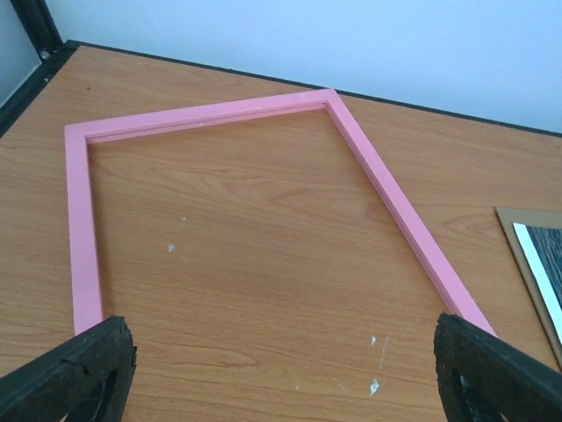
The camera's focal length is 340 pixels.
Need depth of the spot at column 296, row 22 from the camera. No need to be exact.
approx. 45 centimeters
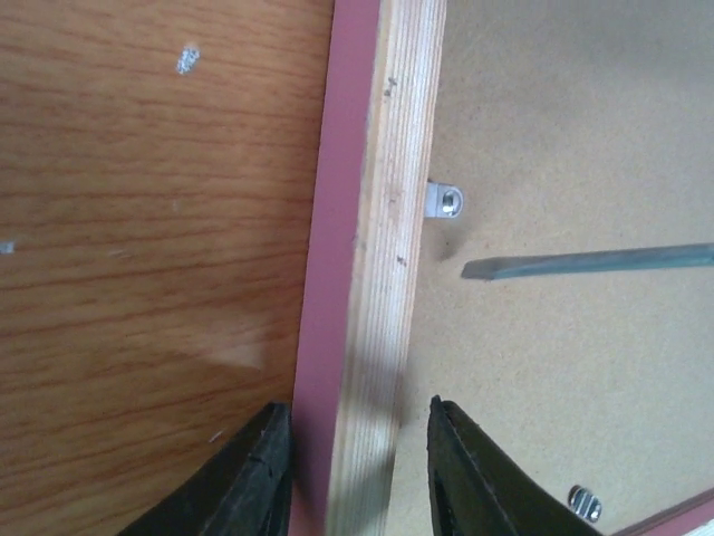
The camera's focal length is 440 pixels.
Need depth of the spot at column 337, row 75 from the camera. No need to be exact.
approx. 9 centimeters
